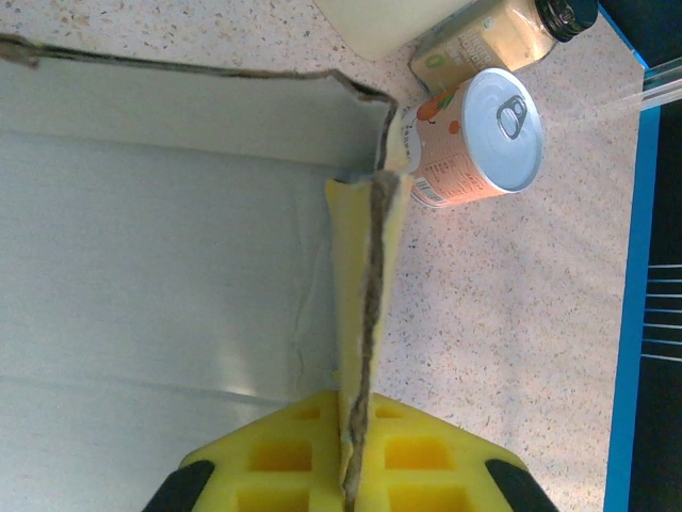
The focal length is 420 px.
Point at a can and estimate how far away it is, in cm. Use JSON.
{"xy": [474, 143], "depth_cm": 23.4}
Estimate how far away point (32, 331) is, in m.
0.161
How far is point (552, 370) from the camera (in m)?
0.374
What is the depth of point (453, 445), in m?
0.067
